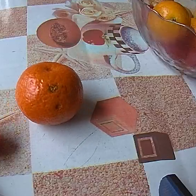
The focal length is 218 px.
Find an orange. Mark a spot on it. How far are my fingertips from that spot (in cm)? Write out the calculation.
Where the fingertips would meet: pixel (67, 169), depth ≈ 13.1 cm
Orange: pixel (49, 93), depth ≈ 11.2 cm
Forward = object depth - fingertip depth = 11.2 - 13.1 = -1.9 cm
Right of the fingertips ≈ -0.9 cm
Down from the fingertips ≈ -4.5 cm
Straight-line distance = √(forward² + right² + down²) = √((-1.9)² + (-0.9)² + (-4.5)²) = 5.0 cm
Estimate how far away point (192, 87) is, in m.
0.157
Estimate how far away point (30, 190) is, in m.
0.111
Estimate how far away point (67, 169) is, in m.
0.118
